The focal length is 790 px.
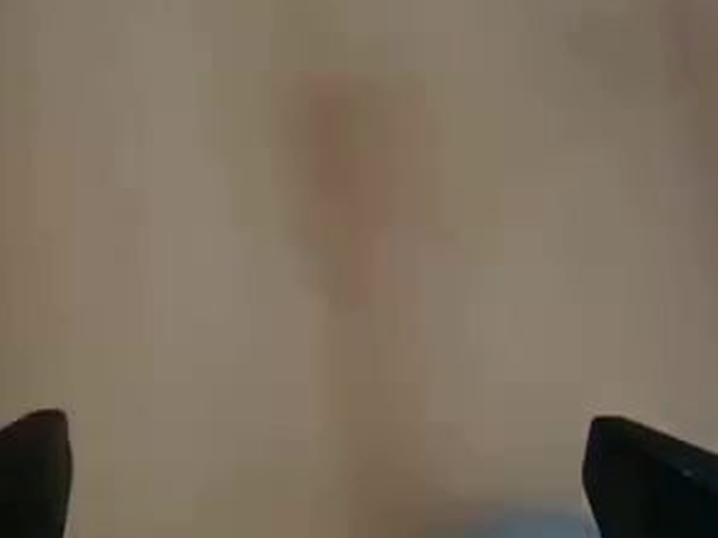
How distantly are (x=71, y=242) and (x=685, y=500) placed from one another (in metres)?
0.205

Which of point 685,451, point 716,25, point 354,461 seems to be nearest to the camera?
point 685,451

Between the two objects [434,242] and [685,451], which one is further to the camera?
[434,242]

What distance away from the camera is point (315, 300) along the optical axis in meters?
0.245

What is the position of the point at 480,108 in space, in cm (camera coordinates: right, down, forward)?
(3.8, -5.2, 26.5)

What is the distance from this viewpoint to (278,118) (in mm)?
260

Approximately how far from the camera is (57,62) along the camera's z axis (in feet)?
0.857

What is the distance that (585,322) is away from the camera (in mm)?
248

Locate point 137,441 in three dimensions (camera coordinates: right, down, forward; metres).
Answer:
(-0.067, 0.052, 0.231)

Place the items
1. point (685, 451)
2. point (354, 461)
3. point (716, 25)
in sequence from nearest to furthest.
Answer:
point (685, 451)
point (354, 461)
point (716, 25)

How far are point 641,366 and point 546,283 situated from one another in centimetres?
3.7

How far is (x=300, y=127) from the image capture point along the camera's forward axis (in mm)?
260

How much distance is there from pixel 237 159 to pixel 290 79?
3.3cm

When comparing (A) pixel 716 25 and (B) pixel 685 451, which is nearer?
(B) pixel 685 451

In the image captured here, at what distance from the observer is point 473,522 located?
23.1cm

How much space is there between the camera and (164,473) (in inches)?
9.01

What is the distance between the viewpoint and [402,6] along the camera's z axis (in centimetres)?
27.3

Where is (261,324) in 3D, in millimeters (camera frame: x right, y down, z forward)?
(-31, 18, 242)

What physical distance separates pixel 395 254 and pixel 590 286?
60 millimetres

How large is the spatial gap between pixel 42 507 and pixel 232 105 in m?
0.191

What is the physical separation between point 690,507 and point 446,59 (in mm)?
204

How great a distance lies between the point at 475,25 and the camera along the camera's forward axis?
0.273 metres
